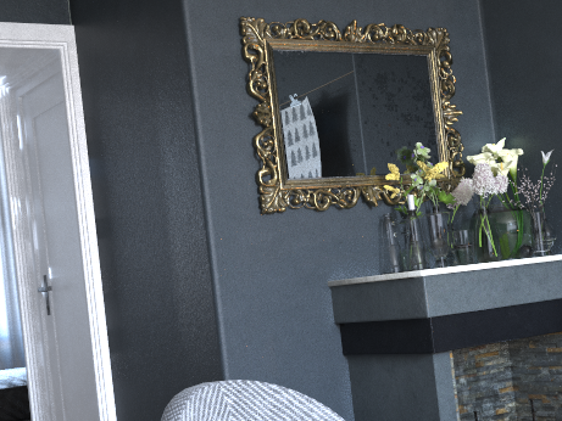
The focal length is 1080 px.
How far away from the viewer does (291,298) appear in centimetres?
423

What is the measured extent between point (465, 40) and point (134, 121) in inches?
59.6

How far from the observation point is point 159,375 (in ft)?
14.9

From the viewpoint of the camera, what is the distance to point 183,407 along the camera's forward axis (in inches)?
69.8

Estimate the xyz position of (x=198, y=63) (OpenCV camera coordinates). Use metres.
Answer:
(-0.31, -0.55, 4.14)

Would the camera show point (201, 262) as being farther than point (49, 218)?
No

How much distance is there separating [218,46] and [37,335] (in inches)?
90.2

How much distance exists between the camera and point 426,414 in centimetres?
391

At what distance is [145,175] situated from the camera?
4526 mm

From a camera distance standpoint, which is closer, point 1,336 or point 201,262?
point 201,262

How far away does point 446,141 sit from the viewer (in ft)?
15.4

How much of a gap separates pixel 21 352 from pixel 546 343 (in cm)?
594

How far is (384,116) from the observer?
454 cm

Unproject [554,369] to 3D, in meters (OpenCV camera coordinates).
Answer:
(1.15, 0.67, 4.48)

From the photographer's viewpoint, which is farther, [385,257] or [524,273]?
[385,257]

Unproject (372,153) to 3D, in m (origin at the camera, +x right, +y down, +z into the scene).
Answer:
(0.38, -0.24, 4.49)

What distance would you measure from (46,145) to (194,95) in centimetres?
171

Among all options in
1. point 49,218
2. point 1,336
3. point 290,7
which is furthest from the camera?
point 1,336

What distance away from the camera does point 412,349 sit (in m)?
3.92

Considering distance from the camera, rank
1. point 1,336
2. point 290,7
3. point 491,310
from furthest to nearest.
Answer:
point 1,336 → point 290,7 → point 491,310

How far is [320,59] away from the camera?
441 centimetres

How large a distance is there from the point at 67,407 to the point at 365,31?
250 centimetres

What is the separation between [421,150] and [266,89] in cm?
72
